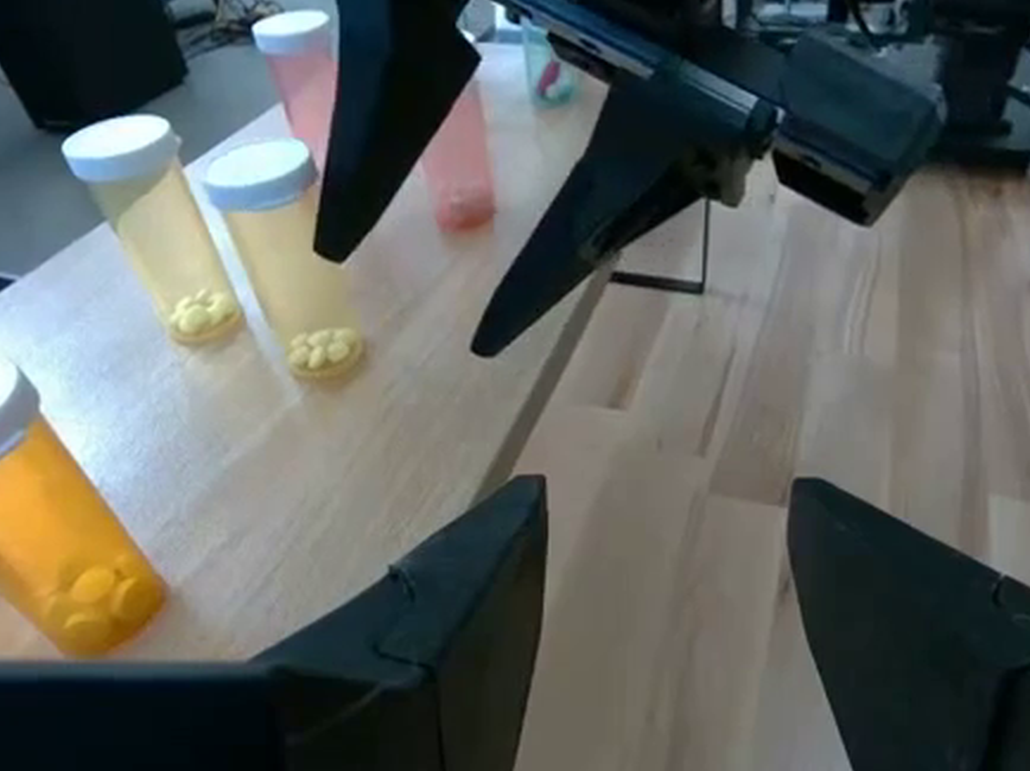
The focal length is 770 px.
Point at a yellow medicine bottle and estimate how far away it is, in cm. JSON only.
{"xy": [119, 150], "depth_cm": 19.2}
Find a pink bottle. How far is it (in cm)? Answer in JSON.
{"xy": [293, 34], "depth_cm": 26.3}
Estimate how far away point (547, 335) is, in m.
0.23
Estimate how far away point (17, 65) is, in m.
2.61
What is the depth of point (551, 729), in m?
0.28
